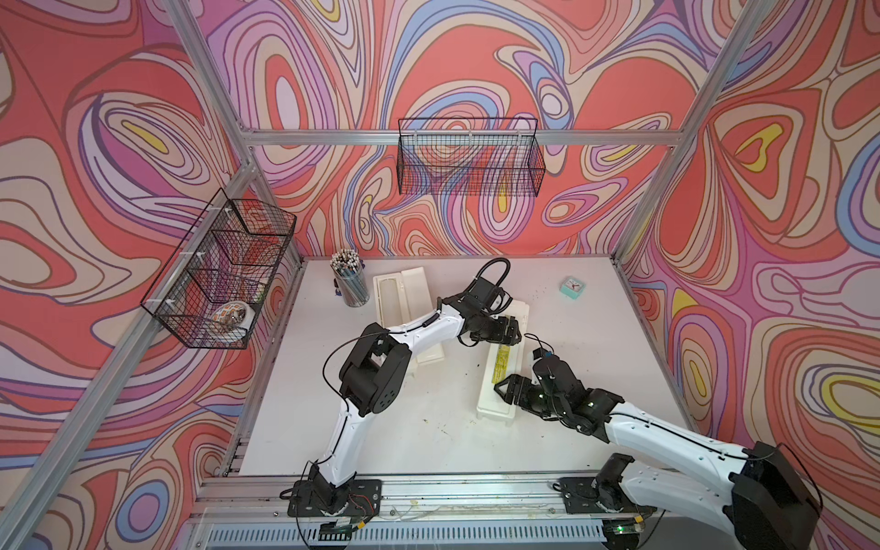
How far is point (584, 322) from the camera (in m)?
1.061
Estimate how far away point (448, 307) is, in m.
0.703
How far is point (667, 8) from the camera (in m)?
0.725
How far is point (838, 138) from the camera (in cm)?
56.3
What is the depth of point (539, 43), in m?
0.778
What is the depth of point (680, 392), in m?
0.950
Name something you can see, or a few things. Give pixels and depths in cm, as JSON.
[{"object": "aluminium rail at front", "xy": [420, 510], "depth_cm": 74.2}, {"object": "small teal box", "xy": [572, 288], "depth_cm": 111.2}, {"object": "cup of pencils", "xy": [347, 266], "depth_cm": 95.5}, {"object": "patterned bowl in basket", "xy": [233, 319], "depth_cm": 71.9}]
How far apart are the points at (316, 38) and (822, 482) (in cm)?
133.2
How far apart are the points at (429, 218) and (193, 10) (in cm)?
73.4
